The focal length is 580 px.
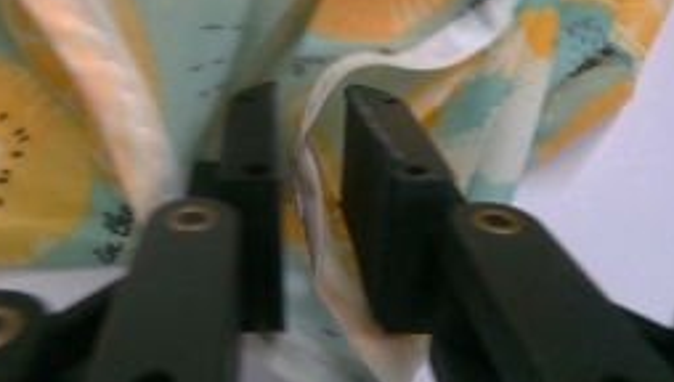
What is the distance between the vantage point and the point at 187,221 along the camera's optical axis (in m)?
0.07

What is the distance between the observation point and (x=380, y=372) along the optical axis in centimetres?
8.7

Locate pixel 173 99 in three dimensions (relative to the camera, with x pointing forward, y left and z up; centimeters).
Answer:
(8.8, 2.6, 1.4)

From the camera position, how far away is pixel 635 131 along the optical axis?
0.551 ft

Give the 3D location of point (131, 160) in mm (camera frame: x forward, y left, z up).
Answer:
(84, 31, 5)

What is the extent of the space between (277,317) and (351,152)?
3.1 centimetres

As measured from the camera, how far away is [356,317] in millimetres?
91

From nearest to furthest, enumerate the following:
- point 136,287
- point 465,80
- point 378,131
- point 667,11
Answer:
point 136,287 → point 378,131 → point 465,80 → point 667,11

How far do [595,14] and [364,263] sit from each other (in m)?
0.12

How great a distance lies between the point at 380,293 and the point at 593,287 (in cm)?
2.9

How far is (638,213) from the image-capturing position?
0.518 feet

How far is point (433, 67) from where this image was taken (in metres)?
0.11

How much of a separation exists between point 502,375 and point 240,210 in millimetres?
37

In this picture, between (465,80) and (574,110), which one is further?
(574,110)

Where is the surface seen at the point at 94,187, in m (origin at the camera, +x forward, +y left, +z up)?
(0.102, 0.045, 0.001)

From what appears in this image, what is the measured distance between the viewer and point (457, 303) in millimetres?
77

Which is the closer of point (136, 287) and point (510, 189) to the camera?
point (136, 287)

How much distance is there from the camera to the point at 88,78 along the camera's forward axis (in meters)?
0.08

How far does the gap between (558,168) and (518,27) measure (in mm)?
42

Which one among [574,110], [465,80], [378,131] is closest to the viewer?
[378,131]

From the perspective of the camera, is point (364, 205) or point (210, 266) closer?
point (210, 266)

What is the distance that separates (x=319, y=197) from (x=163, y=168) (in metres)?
0.03

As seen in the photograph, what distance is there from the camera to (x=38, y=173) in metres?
0.10
